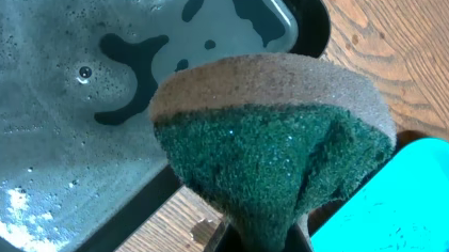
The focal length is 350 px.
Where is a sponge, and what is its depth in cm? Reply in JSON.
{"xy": [275, 127], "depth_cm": 7.1}
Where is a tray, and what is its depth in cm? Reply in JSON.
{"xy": [76, 5], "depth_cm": 20.7}
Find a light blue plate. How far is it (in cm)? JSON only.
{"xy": [394, 245], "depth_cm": 32.1}
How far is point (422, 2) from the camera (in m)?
0.295
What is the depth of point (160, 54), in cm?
22.6
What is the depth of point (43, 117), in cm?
21.0
